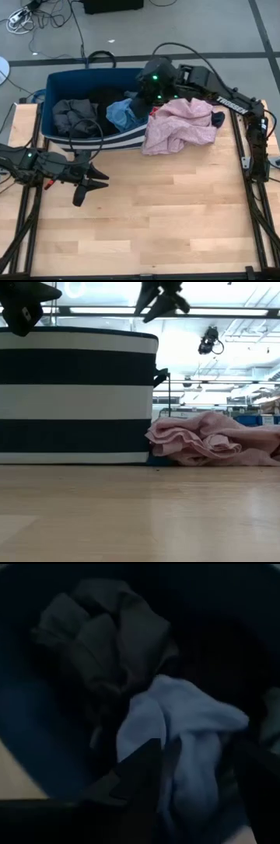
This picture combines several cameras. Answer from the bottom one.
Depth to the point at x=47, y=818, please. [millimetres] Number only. 37
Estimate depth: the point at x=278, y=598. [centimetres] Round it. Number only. 25
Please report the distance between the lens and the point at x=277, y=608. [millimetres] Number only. 254
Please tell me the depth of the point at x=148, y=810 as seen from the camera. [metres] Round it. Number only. 0.08
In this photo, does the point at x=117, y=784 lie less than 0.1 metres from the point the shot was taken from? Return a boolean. True
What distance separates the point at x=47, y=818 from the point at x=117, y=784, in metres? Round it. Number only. 0.03
